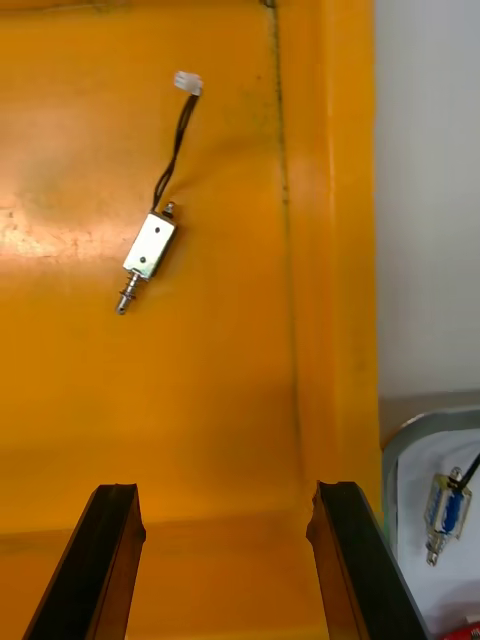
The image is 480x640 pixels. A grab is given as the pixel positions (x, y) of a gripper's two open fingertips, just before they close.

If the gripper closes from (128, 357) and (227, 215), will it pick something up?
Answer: No

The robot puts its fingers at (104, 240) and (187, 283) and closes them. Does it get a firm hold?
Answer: Yes

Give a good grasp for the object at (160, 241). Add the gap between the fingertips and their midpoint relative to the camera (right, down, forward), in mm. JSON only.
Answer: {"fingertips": [[111, 247], [177, 283]], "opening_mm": 37, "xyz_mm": [-43, -22, 196]}

